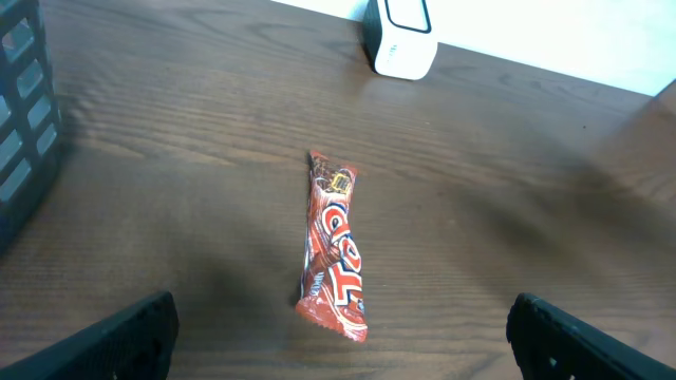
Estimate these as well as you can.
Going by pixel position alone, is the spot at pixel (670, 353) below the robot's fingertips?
Yes.
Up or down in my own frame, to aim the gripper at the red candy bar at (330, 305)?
Down.
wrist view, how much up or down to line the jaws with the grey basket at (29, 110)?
29 millimetres up.
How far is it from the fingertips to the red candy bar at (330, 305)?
144 millimetres.
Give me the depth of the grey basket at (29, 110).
192 millimetres.
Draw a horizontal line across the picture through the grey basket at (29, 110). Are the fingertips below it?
Yes.
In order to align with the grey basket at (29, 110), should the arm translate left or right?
Left.
